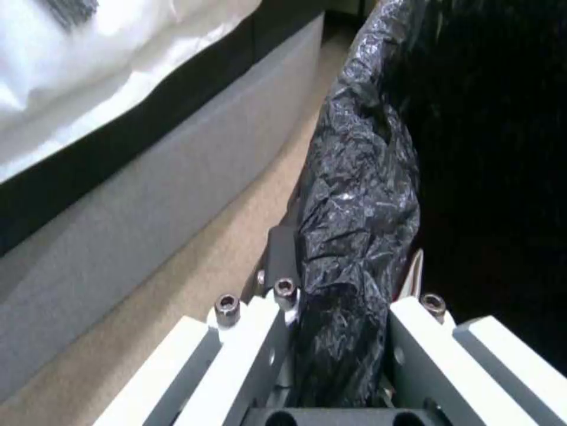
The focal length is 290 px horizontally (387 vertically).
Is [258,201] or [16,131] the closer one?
[16,131]

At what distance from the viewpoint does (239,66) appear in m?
0.533

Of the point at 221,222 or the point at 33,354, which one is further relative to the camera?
the point at 221,222

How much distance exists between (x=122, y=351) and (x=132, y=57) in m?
0.320

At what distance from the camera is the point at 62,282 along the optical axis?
38.2cm

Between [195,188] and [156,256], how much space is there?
11.1cm

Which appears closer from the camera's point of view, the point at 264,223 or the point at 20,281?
the point at 20,281

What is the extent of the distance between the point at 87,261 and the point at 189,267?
16.5cm

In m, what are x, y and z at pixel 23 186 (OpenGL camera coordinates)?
(-0.255, 0.022, -0.279)

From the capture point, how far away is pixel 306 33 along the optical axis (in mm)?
750

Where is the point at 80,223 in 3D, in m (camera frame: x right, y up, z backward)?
(-0.264, -0.007, -0.368)

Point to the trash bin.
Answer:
(360, 195)

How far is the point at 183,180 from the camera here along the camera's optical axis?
48.7 cm

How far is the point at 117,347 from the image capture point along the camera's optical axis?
0.435 metres

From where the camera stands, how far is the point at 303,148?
75.9 centimetres

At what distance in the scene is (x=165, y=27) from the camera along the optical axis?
31.9 cm

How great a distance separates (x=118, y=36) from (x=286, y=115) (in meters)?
0.479

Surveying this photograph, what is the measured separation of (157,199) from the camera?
1.494 feet
